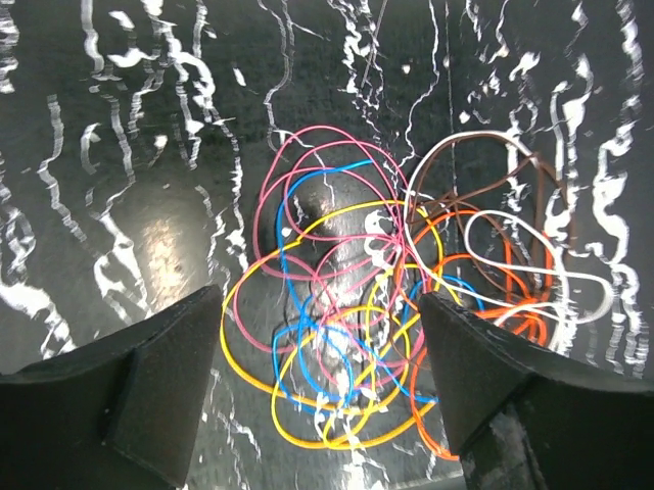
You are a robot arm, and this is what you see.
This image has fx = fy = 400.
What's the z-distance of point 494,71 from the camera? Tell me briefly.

Looks like 10.1 inches.

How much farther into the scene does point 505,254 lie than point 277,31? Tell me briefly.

That's about 1.6 inches.

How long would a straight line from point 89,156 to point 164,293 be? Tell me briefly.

It's about 3.5 inches.

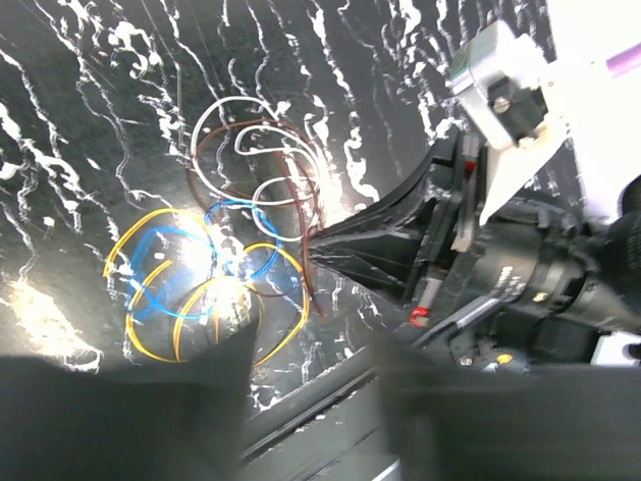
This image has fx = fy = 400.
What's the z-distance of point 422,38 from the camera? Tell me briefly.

Looks like 19.0 inches.

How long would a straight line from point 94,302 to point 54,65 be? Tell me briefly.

It's about 7.8 inches.

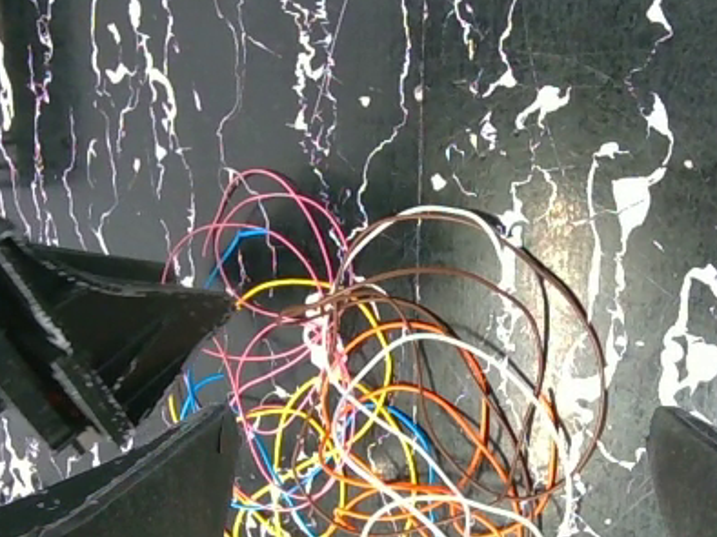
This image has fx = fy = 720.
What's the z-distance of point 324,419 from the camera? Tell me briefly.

Looks like 13.6 inches.

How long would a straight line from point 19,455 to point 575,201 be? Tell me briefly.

It's about 17.8 inches.

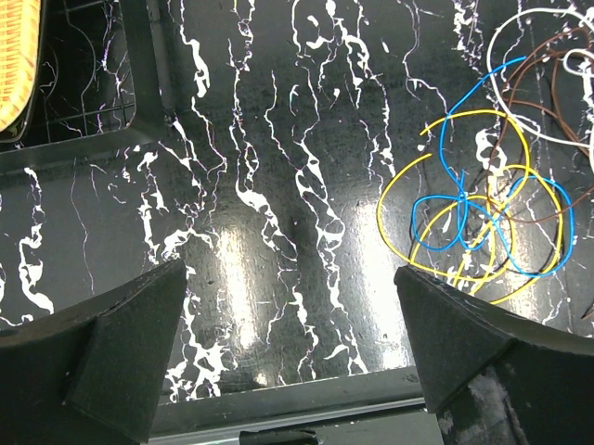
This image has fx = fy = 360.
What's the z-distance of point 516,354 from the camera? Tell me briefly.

Looks like 2.9 inches.

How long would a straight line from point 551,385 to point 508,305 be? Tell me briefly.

It's about 12.0 inches.

